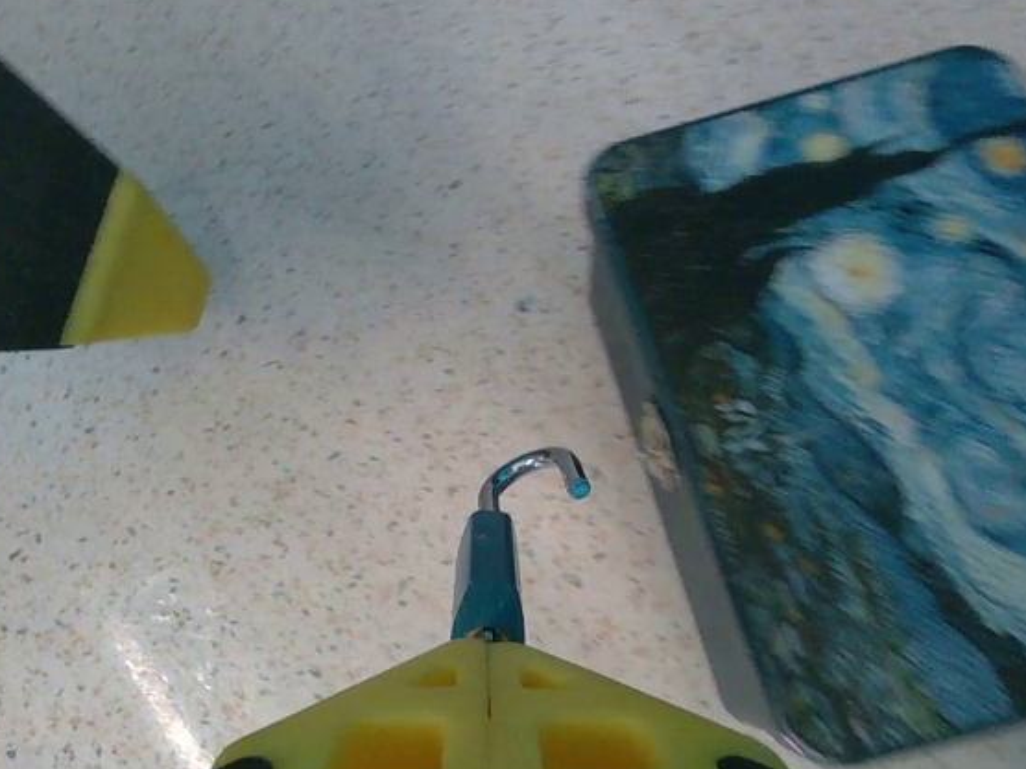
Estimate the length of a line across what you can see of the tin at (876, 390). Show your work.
Actual size: about 17.3 cm
Endpoints: (792, 94), (974, 734)
Apparent size = sqrt((974 - 792)^2 + (734 - 94)^2) = 665 px
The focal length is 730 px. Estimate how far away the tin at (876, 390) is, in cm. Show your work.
Distance = focal length * actual size / apparent size = 730 * 17.3 / 665 = 19.0 cm
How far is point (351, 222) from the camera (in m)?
0.30
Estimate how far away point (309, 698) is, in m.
0.25
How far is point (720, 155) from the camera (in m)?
0.21
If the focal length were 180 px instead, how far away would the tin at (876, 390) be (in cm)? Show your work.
Distance = focal length * actual size / apparent size = 180 * 17.3 / 665 = 4.7 cm
